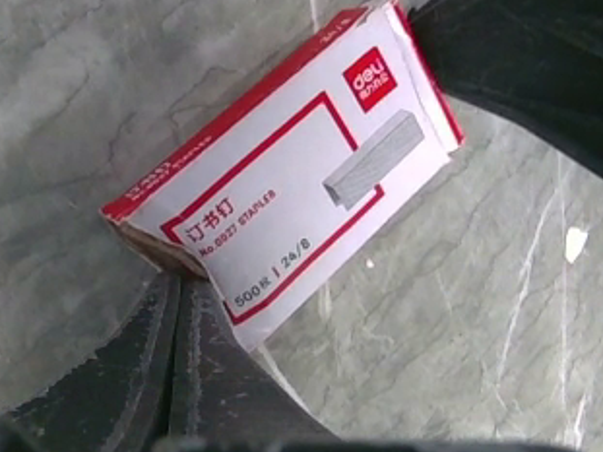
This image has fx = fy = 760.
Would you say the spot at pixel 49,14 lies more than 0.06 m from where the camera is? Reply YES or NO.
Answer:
YES
